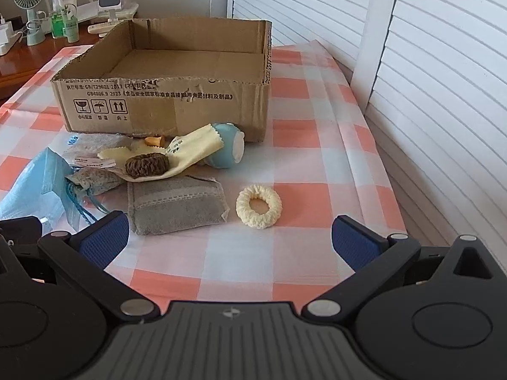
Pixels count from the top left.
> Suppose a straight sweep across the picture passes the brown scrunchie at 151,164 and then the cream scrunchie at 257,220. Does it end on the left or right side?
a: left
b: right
b
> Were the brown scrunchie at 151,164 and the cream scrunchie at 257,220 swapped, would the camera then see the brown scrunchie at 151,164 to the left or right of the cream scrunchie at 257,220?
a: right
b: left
a
